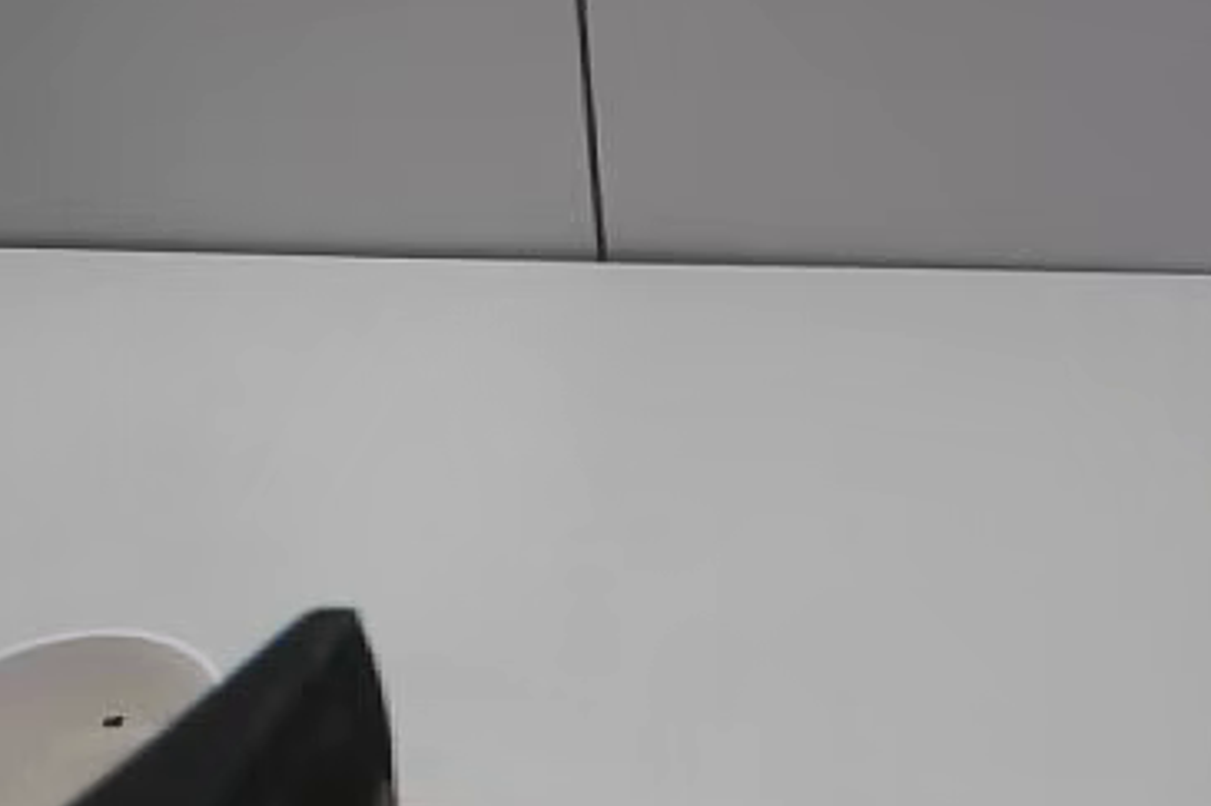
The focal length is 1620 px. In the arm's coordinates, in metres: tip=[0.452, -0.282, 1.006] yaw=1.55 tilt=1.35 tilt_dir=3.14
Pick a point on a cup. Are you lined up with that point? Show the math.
Cup: at (4, 741)
Where the gripper would land, going straight down: below the picture
Error right in the picture ≈ -0.178 m
Error up in the picture ≈ 0.152 m
Picture right, in the arm's axes = (cos(yaw), sin(yaw)) = (cos(1.55), sin(1.55)) = (0.021, 1.000)
Picture up, in the arm's axes = (-sin(yaw), cos(yaw)) = (-1.000, 0.021)
Move = error right × picture right + error up × picture up = -0.178 × (0.021, 1.000) + 0.152 × (-1.000, 0.021) = (-0.156, -0.175) m
New position = tip + move = (0.452, -0.282) + (-0.156, -0.175) = (0.296, -0.457) m
Length of the move = √((-0.156)² + (-0.175)²) = 0.234 m
Lined up (within 0.02 m)? 0.234 ≥ 0.02, so no
